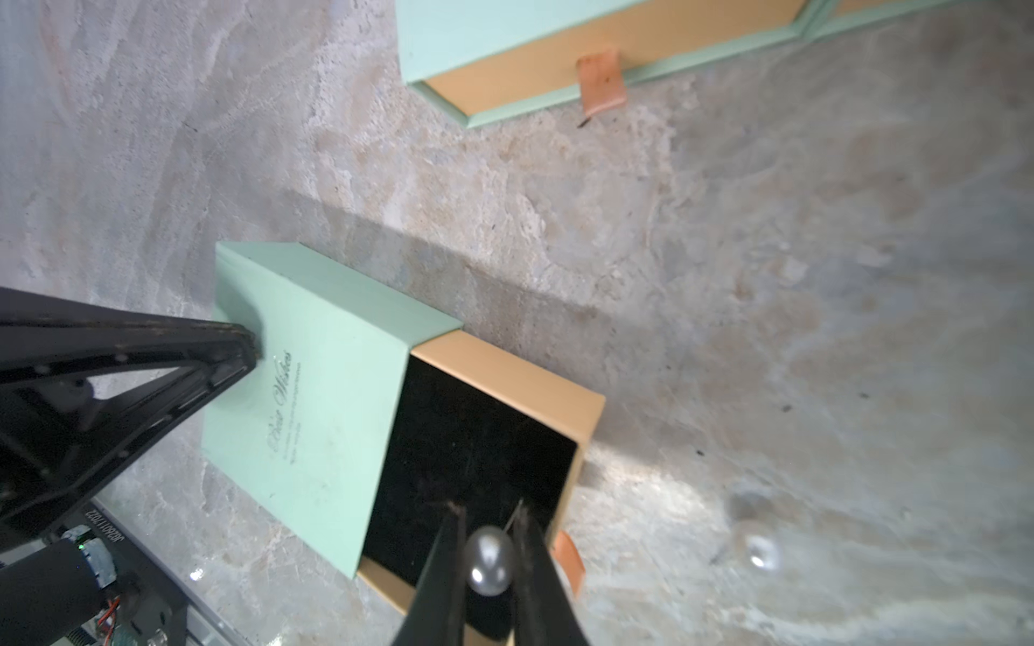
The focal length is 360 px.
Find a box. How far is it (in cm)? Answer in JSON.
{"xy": [382, 418], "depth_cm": 11.4}
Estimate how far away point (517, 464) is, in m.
0.099
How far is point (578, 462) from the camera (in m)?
0.091
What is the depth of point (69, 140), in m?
0.230
